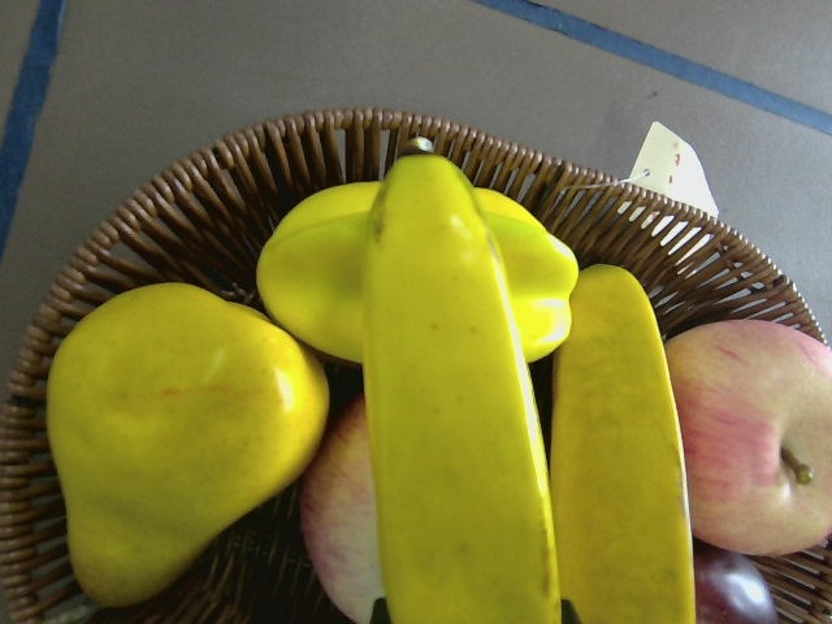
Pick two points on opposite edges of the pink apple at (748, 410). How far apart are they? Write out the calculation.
Physical span ≈ 7.9 cm
Edge pixels: (748, 320), (748, 553)
Span in pixels = 553 - 320 = 233 px
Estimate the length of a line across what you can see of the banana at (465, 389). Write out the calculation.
Physical span ≈ 3.3 cm
Edge pixels: (367, 399), (530, 384)
Span in pixels = sqrt((530 - 367)^2 + (399 - 384)^2) = 164 px
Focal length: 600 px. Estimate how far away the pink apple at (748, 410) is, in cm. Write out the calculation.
Depth = focal length * physical span / span in pixels = 600 * 7.9 / 233 = 20.3 cm
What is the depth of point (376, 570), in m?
0.161
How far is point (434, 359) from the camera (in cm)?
11.9
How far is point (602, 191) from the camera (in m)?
0.221
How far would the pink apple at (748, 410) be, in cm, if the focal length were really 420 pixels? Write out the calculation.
Depth = focal length * physical span / span in pixels = 420 * 7.9 / 233 = 14.2 cm
